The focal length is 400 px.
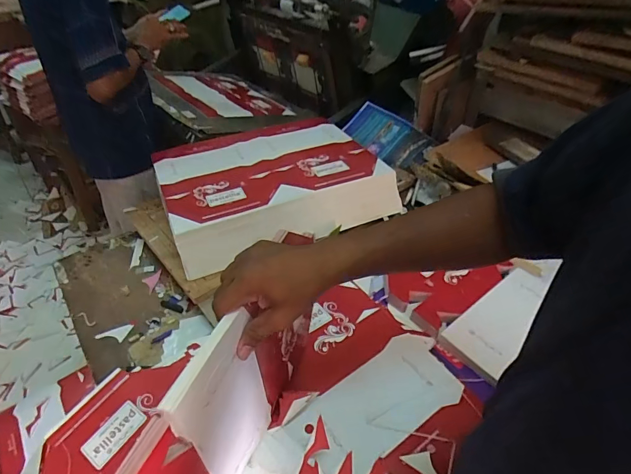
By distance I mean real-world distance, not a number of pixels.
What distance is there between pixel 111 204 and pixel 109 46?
1.808 feet

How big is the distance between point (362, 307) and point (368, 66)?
0.997 m

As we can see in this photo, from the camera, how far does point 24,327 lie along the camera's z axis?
1.663 metres

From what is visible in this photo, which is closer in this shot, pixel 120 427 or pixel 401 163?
pixel 120 427

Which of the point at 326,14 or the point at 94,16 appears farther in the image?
the point at 326,14

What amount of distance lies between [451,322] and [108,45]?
3.561 feet

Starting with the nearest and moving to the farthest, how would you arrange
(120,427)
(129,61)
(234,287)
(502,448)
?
(502,448) < (234,287) < (120,427) < (129,61)

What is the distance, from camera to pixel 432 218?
438mm

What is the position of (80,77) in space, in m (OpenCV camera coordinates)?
(-0.684, -0.465, 1.090)

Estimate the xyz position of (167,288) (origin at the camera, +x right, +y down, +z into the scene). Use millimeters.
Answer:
(-348, 121, 895)

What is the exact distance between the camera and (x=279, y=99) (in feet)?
5.697

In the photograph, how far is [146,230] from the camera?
3.162 feet

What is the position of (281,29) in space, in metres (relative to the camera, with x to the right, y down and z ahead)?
(-0.145, -0.856, 1.626)

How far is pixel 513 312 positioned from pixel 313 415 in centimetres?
39.8

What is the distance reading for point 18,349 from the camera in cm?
155.7

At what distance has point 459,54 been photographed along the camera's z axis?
3.899 ft

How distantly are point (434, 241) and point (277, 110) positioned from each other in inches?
50.14

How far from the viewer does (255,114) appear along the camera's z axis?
146.6 cm

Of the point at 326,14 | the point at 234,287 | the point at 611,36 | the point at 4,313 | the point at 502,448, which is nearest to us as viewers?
the point at 502,448

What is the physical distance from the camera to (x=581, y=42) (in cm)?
83.8

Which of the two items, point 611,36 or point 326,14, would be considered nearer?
point 611,36

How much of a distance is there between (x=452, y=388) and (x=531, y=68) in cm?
81.0

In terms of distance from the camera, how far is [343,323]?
0.728 m
